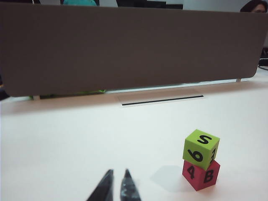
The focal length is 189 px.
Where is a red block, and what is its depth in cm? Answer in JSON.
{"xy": [200, 175], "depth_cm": 36.9}
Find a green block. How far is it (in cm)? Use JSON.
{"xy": [200, 148], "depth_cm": 36.0}
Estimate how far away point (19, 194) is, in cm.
36.7
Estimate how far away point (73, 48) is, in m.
0.727
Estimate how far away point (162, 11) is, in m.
0.756
